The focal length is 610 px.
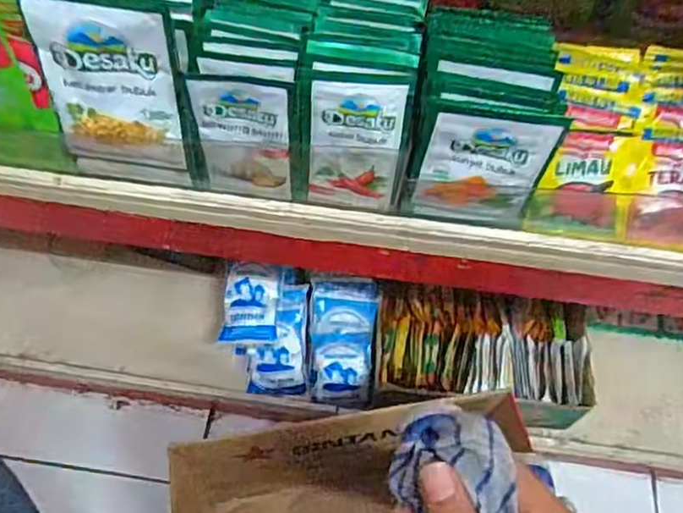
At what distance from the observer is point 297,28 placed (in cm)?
36.5

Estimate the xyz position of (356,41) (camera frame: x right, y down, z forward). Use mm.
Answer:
(9, -129, 363)

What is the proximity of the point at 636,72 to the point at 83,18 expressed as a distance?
0.340 m

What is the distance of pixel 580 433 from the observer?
77.8 cm

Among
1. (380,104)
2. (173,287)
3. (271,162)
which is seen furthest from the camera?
(173,287)

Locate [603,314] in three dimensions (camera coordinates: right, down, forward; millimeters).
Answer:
(362, 80, 840)

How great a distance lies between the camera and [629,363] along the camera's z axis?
81.5cm

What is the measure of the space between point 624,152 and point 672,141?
0.132 feet

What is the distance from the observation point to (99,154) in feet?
1.272

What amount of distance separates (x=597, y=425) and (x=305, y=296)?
41.4 cm

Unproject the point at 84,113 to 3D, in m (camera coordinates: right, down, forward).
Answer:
(-0.154, -0.085, 0.363)

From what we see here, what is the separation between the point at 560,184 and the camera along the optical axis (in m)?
0.406

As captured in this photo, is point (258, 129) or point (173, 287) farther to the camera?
point (173, 287)

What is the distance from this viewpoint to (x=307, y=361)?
75.6 centimetres

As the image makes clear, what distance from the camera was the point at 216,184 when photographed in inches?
15.73

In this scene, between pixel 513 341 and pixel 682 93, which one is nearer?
pixel 682 93

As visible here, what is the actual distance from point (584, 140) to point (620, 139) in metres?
0.022

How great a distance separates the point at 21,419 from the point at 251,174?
655 mm

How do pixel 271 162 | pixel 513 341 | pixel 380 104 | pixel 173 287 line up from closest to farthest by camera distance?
1. pixel 380 104
2. pixel 271 162
3. pixel 513 341
4. pixel 173 287

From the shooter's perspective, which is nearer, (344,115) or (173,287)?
(344,115)

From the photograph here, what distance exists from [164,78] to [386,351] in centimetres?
45.6

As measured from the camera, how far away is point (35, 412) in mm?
848

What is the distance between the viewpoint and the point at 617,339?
0.826 metres
